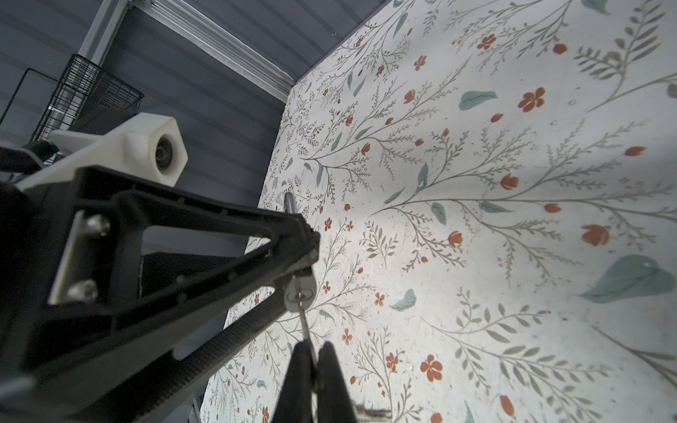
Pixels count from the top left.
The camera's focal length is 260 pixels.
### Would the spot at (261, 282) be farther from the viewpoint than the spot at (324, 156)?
Nope

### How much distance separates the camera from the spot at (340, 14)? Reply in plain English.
Roughly 486 millimeters from the viewpoint.

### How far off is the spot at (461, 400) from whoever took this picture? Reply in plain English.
The camera is 180 millimeters from the spot at (461, 400).

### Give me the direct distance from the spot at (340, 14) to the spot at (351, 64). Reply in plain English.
Roughly 128 millimeters in a straight line.

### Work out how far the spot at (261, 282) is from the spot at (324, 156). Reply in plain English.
~344 millimeters

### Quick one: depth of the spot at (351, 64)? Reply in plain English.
Maybe 435 millimeters.

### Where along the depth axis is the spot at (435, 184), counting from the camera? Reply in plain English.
246 millimeters or so.

